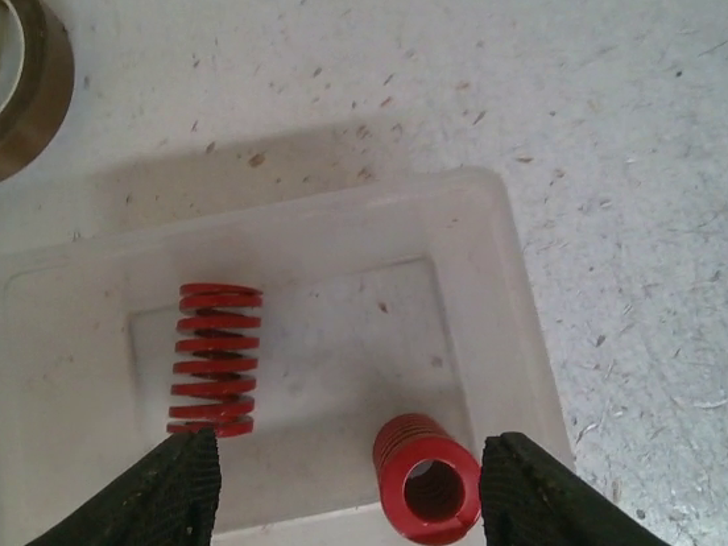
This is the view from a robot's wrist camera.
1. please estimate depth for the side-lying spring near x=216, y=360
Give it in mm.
Around 169 millimeters.
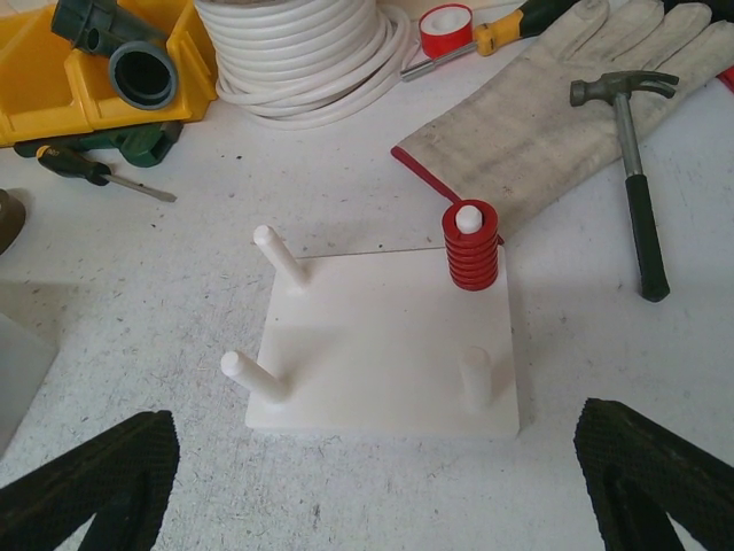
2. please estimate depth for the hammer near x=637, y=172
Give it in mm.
Around 278 millimeters.
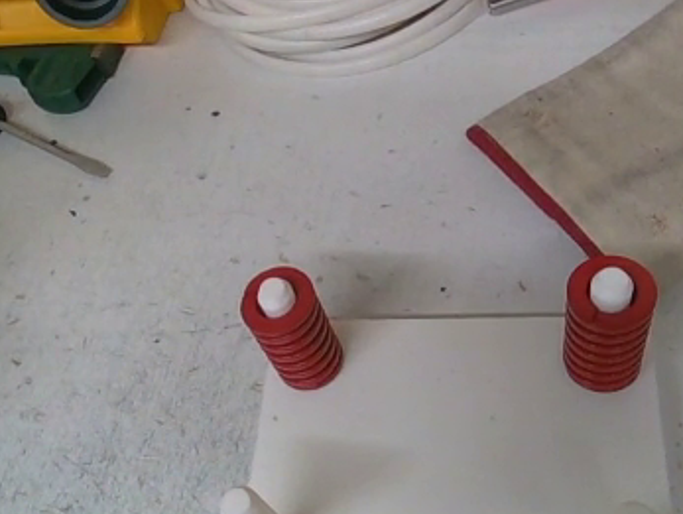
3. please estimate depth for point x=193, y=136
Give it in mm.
Around 444 millimeters.
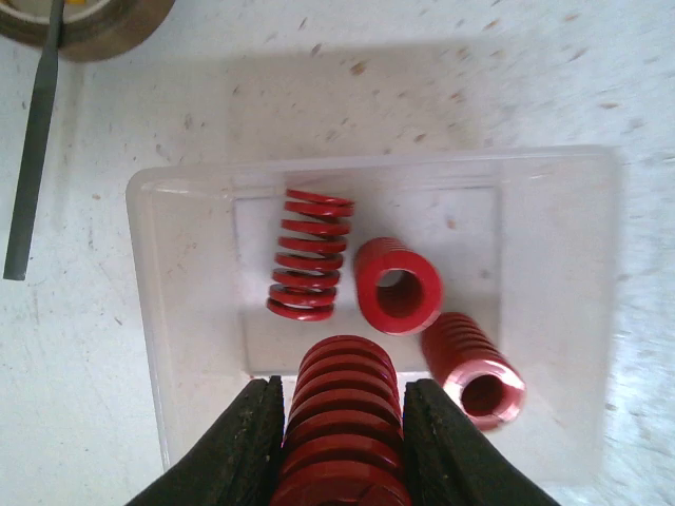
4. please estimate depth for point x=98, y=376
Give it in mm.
Around 208 millimeters.
